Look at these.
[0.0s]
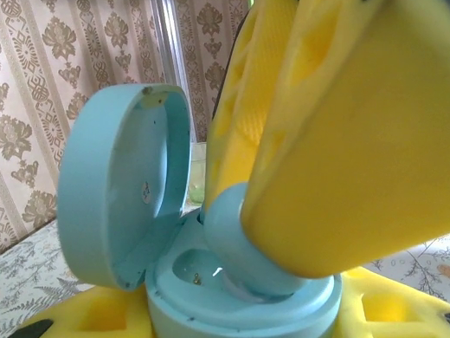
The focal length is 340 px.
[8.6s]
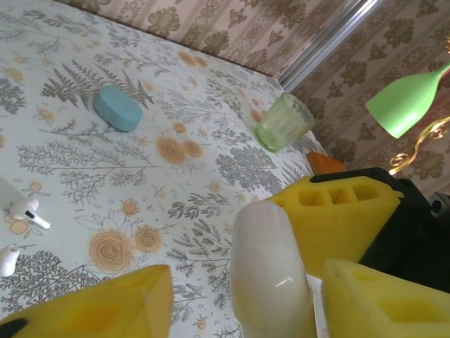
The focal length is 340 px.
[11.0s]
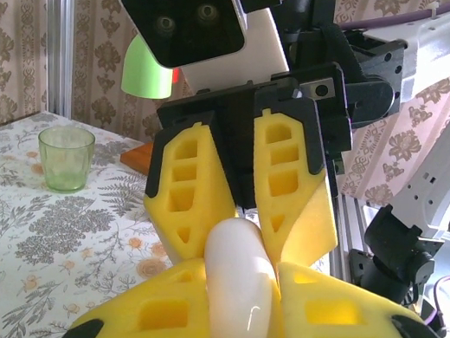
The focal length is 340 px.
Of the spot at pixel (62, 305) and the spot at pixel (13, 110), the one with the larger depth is the spot at pixel (13, 110).
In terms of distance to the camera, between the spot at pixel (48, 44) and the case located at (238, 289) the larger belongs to the spot at pixel (48, 44).
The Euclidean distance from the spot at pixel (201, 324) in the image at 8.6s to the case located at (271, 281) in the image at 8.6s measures 27.6 cm.
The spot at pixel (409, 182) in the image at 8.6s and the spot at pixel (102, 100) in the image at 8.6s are 34.6 cm apart.
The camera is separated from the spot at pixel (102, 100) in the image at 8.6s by 40.0 cm.
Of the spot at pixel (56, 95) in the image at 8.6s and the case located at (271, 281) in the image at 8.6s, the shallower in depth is the case located at (271, 281) in the image at 8.6s.
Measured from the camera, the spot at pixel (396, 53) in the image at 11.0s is 24.2 cm away.
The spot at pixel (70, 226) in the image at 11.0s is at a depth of 51.1 cm.
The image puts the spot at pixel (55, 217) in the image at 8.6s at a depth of 30.6 cm.
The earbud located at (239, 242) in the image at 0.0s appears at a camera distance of 5.3 cm.
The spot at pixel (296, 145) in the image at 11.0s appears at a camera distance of 12.2 cm.
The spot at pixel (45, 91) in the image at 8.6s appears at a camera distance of 38.3 cm.
